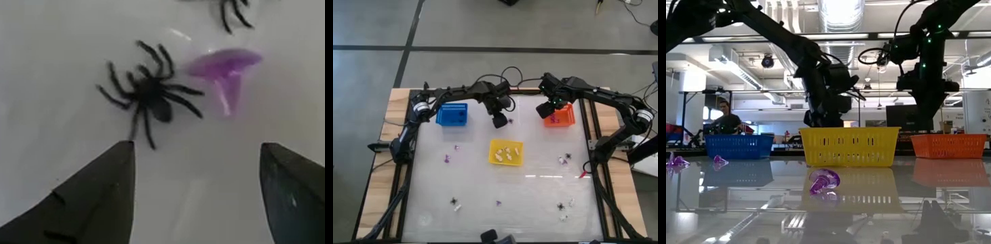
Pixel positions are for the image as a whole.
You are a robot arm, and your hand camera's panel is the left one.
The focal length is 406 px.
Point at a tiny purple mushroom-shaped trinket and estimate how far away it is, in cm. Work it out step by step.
Position in the image: (225, 69)
Edges: (212, 86), (250, 50)
Size in pixels = sqrt((250 - 212)**2 + (86 - 50)**2) = 52 px
Actual size ~ 1.8 cm
Distance from the camera = focal length * actual size / size in pixels = 406 * 1.8 / 52 = 14.1 cm
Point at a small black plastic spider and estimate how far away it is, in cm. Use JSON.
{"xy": [149, 94], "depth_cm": 13.0}
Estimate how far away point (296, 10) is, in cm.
13.7
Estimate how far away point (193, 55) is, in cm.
13.2
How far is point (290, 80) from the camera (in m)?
0.139
